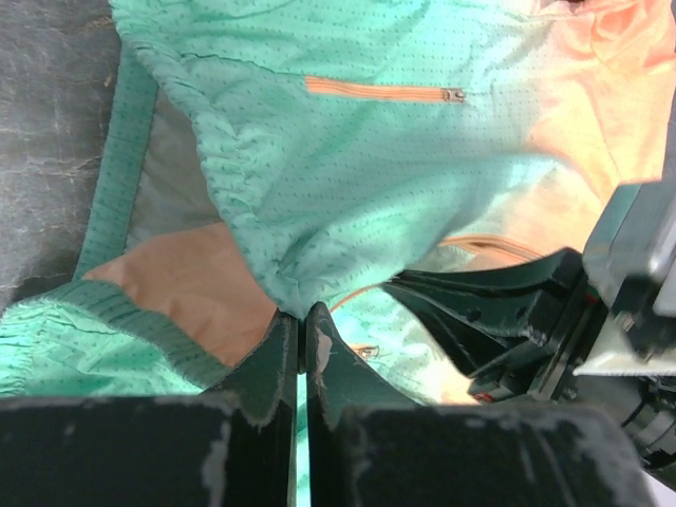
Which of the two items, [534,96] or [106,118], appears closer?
[106,118]

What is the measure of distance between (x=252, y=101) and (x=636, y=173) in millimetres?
452

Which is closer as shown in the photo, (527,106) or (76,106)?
(76,106)

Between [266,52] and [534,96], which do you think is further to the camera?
[534,96]

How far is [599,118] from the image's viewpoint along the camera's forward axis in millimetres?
472

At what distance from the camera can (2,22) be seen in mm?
208

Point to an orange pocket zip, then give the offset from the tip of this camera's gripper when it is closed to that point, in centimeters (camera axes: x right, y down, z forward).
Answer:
(382,92), offset (4.3, -13.4, 17.9)

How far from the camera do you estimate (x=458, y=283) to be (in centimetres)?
26.3

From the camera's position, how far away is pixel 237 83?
0.27 metres

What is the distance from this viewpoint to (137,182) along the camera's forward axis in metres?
0.26

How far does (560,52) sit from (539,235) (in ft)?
0.53

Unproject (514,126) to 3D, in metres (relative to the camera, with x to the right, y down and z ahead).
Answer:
(0.154, -0.111, 0.409)

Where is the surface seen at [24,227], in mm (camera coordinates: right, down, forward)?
(-166, -14, 231)

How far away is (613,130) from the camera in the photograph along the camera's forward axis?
0.49 meters

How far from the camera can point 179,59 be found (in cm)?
24.2

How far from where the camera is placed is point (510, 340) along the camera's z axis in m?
0.22

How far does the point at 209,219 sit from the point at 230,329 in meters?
0.07

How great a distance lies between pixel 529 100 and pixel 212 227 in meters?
0.30
